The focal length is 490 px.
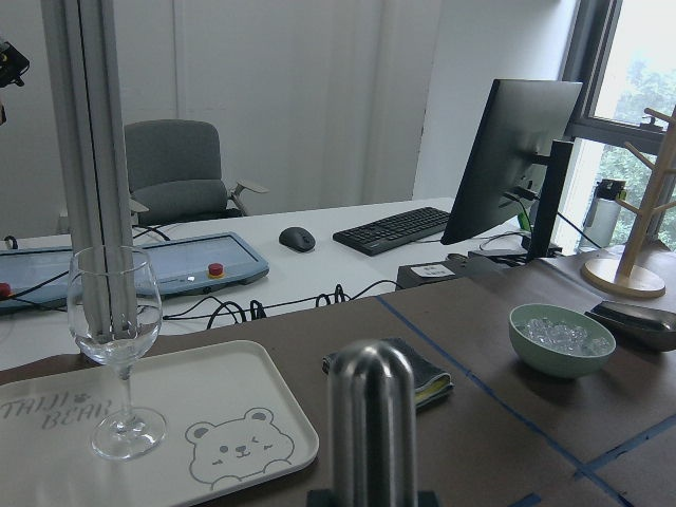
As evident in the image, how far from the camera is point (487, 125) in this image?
2.808ft

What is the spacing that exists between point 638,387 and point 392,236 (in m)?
0.69

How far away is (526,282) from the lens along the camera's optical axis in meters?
0.93

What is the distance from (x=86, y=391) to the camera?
53.9 cm

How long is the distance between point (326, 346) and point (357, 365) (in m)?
0.57

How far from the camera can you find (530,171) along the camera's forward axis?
3.589ft

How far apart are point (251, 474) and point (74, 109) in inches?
14.93

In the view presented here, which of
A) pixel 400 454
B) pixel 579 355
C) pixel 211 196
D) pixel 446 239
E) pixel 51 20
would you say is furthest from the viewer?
pixel 211 196

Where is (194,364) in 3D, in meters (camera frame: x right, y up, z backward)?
(-0.176, -0.133, -0.601)

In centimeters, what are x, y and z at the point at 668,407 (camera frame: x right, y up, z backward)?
(41.8, -19.1, -61.9)

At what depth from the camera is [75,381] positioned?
0.55m

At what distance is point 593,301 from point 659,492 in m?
0.43

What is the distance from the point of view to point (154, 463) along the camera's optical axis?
0.46m

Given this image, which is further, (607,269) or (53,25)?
(607,269)

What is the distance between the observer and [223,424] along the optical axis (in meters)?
0.52

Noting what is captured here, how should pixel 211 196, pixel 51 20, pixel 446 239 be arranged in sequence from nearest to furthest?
pixel 51 20
pixel 446 239
pixel 211 196

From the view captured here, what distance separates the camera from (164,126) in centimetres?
190.7

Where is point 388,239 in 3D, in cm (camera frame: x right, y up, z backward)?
(12.4, 4.3, -122.5)

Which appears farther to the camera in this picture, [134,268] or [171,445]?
[171,445]

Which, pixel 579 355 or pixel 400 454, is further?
pixel 579 355

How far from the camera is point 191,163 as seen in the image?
198.9 centimetres

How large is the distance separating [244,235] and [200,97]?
129.6 cm

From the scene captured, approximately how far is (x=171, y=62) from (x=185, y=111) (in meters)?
0.21
